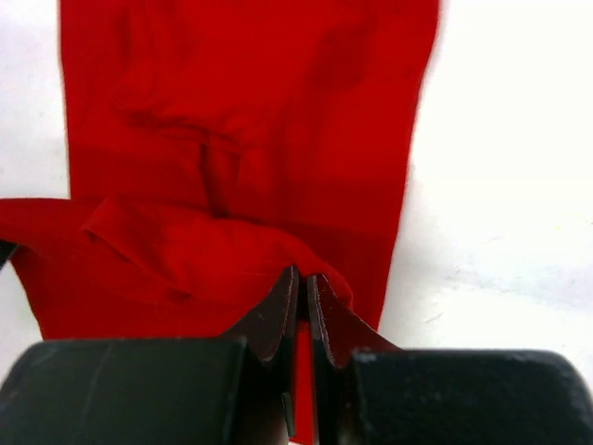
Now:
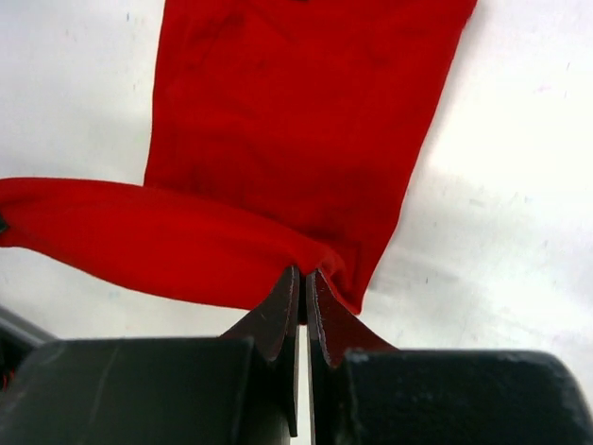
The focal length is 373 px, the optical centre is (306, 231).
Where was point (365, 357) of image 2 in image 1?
on the gripper
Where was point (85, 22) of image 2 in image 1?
out of view
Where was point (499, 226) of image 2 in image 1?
hidden
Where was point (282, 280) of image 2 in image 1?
on the gripper
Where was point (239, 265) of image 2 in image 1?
moved
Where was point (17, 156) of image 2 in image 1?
out of view
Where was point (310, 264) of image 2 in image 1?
on the gripper
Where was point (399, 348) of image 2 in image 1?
on the gripper
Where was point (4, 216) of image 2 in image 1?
moved
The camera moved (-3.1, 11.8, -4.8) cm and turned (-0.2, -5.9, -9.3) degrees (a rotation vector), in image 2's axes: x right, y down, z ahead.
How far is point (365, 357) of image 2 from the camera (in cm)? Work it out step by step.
Same point in image 1: it moves with the camera, so can't triangulate
Estimated depth ≈ 3.4 cm
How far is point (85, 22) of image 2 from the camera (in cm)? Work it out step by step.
Same point in image 1: out of view, so can't triangulate
Estimated depth ≈ 35.6 cm
